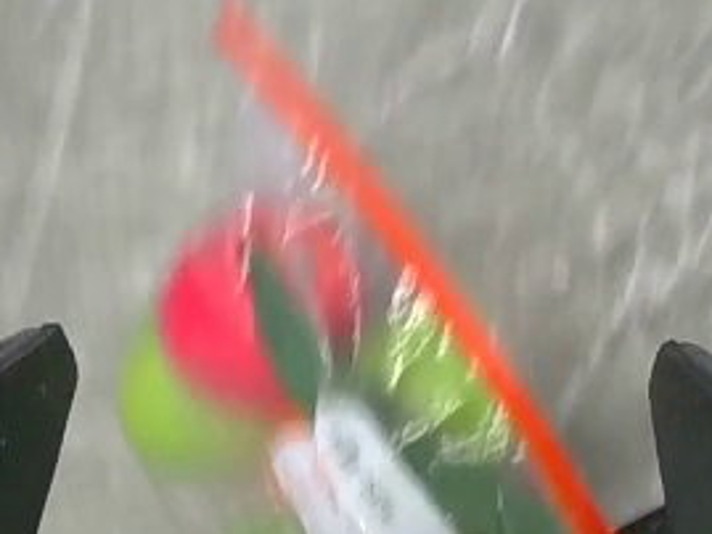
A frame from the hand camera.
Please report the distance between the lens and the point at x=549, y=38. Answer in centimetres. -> 50.4
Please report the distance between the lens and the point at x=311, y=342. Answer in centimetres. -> 30.5
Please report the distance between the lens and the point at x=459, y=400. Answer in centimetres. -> 28.9
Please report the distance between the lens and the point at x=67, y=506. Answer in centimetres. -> 50.0
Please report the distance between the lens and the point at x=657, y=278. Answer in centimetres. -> 48.1
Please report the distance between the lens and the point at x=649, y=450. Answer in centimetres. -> 47.1
